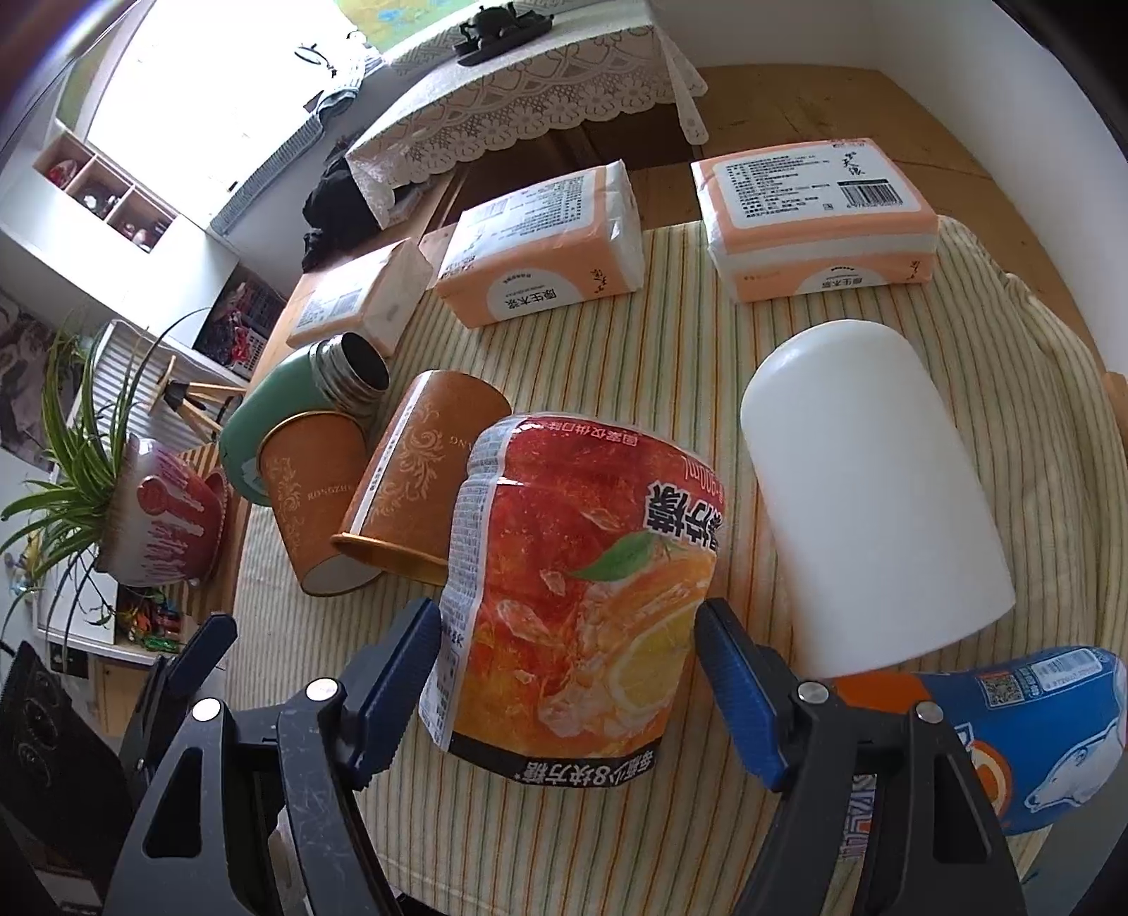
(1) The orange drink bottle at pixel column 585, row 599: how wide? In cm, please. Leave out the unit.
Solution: 6.8
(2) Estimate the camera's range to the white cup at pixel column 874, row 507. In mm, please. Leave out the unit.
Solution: 88
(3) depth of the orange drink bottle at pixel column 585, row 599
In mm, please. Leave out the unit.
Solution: 100
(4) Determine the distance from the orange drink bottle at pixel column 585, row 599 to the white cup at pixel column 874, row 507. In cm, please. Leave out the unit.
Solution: 7.5
